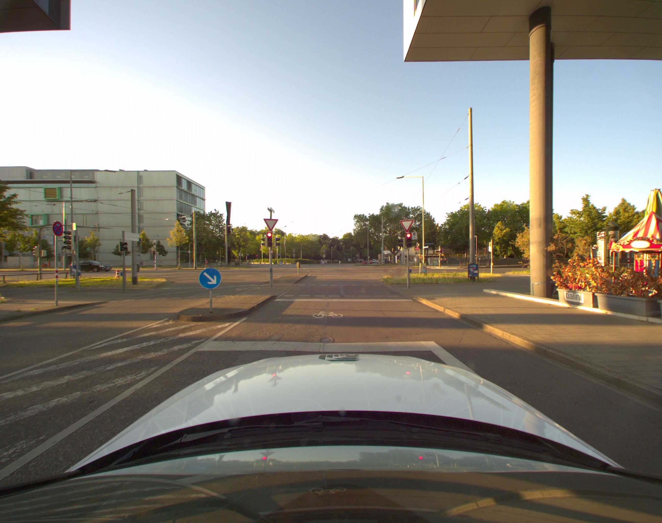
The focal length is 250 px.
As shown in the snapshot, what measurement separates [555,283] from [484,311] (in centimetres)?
276

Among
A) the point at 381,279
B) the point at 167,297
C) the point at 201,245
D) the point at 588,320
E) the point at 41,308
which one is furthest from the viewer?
the point at 201,245

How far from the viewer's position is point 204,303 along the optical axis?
8587mm

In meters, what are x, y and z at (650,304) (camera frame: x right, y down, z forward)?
(7.11, 1.00, 5.59)

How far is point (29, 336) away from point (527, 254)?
52.5 feet

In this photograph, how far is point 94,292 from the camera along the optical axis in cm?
1411

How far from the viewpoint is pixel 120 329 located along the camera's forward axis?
19.7 feet

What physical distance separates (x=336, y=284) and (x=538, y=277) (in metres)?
10.3

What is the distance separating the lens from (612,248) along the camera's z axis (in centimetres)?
773

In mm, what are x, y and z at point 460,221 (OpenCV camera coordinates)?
(32253, -9742, 63967)

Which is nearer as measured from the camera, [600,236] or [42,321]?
[42,321]

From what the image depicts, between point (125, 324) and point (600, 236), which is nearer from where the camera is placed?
point (125, 324)

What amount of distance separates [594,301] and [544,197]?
13.9 ft

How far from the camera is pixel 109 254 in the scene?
68697mm

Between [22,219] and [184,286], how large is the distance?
23.8 meters

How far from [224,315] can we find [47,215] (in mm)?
99255

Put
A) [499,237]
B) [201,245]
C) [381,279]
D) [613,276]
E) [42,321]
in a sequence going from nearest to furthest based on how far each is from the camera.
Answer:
1. [613,276]
2. [42,321]
3. [381,279]
4. [499,237]
5. [201,245]

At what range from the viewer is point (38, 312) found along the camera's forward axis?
841 centimetres

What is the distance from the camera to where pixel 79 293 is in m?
13.6

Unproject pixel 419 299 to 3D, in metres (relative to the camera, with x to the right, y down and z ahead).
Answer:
(3.35, 1.57, 9.91)

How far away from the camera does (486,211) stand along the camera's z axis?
67303mm

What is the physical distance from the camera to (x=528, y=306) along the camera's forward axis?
754 centimetres

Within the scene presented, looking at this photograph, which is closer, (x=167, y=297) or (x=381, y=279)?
(x=167, y=297)
